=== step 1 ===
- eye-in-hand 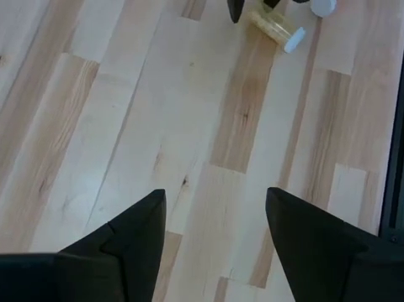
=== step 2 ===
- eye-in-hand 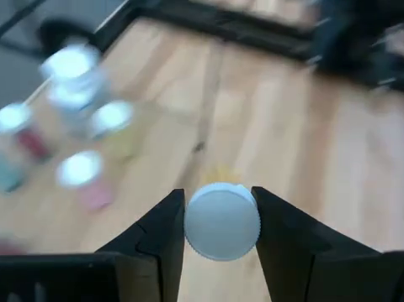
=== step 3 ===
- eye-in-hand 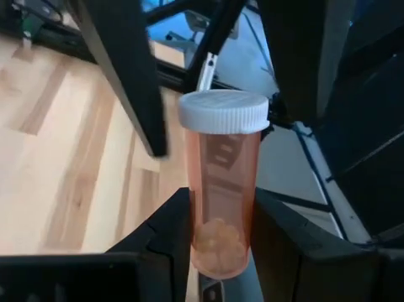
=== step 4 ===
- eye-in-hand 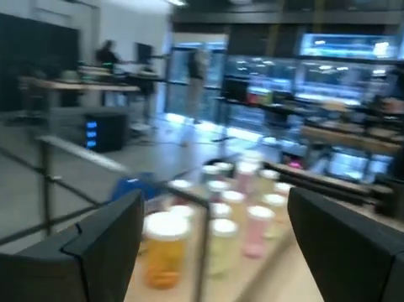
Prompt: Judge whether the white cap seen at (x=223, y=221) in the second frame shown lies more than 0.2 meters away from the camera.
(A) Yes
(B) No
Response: B

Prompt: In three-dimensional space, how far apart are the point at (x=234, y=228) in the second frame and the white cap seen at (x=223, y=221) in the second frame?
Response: 0.004 meters

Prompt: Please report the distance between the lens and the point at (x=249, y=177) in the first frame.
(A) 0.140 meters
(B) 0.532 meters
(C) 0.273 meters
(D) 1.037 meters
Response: C

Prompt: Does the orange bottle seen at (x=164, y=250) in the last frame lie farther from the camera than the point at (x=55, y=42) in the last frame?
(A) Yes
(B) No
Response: B

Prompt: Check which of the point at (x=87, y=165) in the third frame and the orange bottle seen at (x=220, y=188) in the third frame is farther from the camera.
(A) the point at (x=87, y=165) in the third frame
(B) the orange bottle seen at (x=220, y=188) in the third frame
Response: A

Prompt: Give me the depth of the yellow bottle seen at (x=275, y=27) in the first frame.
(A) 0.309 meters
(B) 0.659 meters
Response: A

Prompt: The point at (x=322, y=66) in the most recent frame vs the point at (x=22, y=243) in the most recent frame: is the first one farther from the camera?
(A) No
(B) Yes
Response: B

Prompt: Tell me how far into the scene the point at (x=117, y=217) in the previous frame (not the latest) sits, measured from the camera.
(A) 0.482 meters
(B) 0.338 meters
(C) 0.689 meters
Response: B

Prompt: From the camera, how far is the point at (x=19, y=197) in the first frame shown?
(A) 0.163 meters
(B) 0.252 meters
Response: B

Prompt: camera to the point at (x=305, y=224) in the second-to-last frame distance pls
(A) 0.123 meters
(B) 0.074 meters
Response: B

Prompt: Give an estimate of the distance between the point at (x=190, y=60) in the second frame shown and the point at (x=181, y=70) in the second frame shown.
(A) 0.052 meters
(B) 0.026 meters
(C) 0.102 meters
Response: B

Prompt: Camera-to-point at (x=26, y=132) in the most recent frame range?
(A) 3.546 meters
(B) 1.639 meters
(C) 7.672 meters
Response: A

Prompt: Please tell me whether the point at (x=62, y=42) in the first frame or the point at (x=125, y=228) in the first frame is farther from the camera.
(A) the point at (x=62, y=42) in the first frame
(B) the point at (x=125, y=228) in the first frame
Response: A

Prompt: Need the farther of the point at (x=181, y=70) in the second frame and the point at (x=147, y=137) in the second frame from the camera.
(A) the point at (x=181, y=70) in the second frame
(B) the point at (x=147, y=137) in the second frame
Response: A

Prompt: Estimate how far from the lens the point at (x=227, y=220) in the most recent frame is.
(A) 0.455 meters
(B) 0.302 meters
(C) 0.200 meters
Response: B

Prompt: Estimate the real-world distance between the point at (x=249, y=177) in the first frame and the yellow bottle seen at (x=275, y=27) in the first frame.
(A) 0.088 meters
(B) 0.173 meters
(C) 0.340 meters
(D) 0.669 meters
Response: B

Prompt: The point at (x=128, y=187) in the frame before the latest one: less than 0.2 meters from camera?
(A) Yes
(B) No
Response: B

